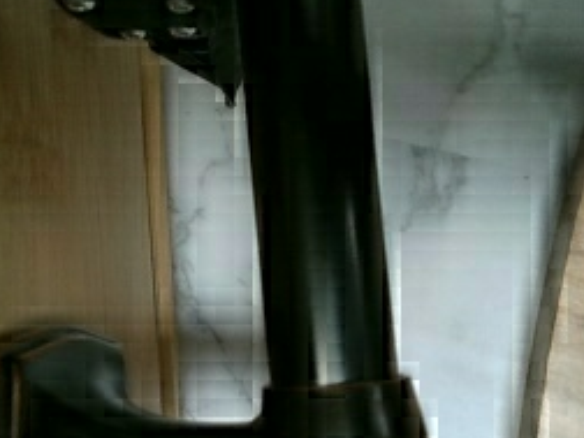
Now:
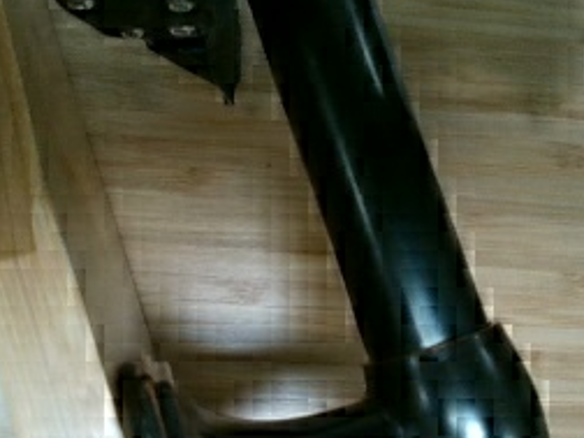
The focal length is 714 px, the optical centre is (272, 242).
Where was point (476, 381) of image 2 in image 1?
moved
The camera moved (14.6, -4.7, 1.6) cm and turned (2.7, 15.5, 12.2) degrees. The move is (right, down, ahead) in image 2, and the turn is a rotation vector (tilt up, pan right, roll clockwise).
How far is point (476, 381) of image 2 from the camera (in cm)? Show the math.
Same point in image 1: it moved, so can't triangulate
Depth by eye ≈ 12.2 cm
